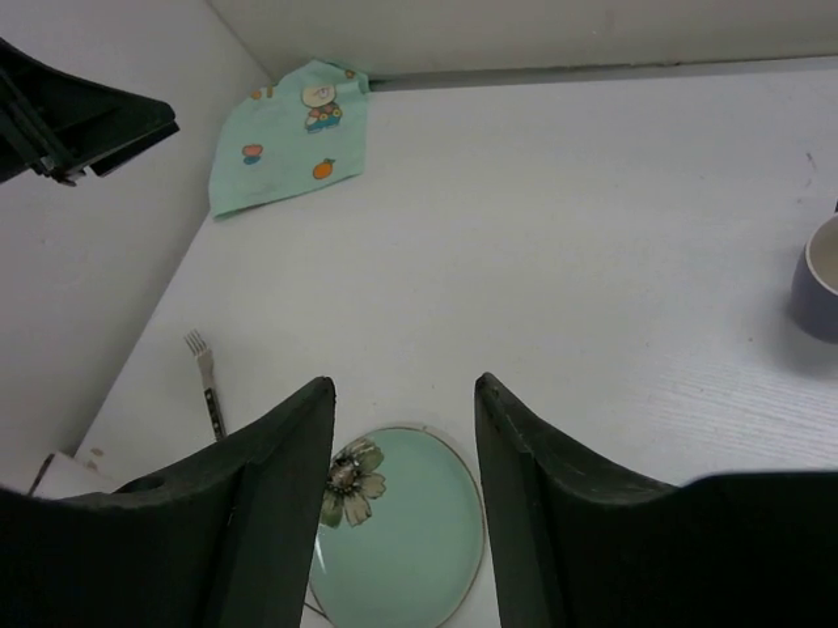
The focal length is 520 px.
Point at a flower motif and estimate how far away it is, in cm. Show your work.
Location: (354, 483)
Edges: (348, 521), (366, 438)
Apparent size = sqrt((366 - 348)**2 + (521 - 438)**2) = 85 px
True size ~ 8.7 cm
Depth = focal length * true size / apparent size = 520 * 8.7 / 85 = 53.2 cm
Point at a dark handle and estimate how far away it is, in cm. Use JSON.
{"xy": [211, 398], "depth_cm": 68.4}
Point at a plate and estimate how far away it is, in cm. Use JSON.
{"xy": [400, 568], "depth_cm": 50.0}
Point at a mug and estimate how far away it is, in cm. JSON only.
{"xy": [813, 306], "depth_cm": 40.3}
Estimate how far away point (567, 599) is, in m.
0.063
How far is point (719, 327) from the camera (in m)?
0.477
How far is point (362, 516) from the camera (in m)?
0.535
